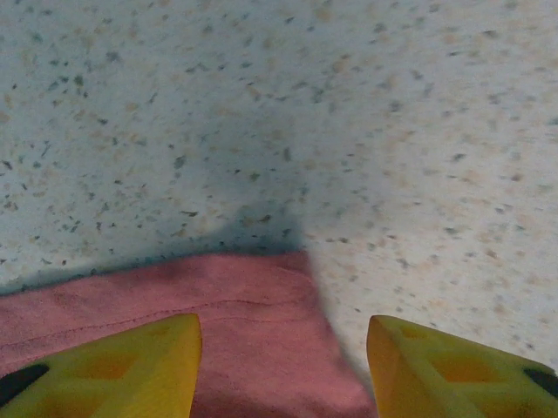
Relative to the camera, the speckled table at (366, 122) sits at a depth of 0.110m.
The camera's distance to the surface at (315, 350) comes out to 0.118m.
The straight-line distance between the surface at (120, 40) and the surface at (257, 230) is 0.070m.
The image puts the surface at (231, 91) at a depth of 0.104m.
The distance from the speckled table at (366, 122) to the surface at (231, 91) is 0.044m.
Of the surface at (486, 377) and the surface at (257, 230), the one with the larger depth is the surface at (257, 230).
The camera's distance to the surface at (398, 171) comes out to 0.113m.
